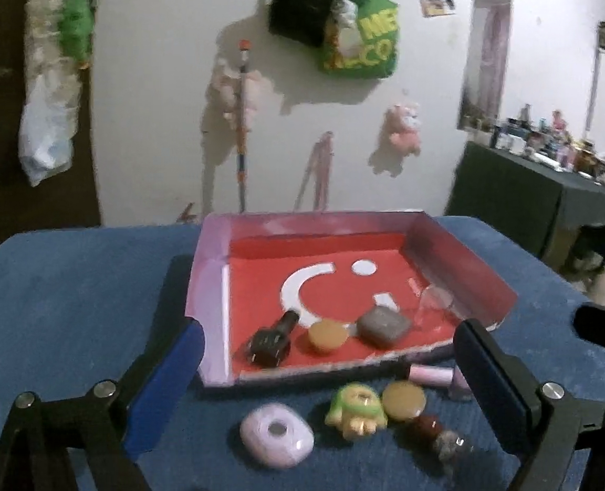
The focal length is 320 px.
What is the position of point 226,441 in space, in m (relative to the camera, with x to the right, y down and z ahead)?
(-0.060, 0.149, 0.210)

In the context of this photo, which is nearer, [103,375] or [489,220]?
[103,375]

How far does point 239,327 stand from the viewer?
322 millimetres

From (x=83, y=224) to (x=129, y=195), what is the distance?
0.263 metres

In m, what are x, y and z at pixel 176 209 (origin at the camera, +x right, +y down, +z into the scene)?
(-0.581, -0.160, 1.405)

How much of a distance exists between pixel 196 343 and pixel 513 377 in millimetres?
102

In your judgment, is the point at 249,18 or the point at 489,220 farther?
the point at 489,220

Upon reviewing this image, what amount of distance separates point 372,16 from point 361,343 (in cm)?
118.6

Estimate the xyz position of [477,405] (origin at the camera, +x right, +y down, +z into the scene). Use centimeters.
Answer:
(15.5, 14.9, 23.7)

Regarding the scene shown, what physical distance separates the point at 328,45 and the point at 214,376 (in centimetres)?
118.6

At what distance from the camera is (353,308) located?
36.2 cm

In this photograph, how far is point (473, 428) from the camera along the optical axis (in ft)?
0.710

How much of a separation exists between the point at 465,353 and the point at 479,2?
1841mm

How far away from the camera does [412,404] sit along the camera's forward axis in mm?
231

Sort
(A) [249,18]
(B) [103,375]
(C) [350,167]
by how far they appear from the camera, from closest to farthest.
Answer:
(B) [103,375], (A) [249,18], (C) [350,167]

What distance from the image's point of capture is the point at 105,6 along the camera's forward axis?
88.2cm

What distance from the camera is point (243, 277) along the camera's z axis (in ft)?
1.310

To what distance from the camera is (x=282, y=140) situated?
1347 mm

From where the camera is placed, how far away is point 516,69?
1.336m

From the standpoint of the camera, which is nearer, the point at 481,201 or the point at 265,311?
the point at 265,311

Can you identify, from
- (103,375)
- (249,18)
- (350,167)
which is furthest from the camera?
(350,167)

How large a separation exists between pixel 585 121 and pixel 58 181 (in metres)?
3.125

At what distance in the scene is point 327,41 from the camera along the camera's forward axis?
1045 mm
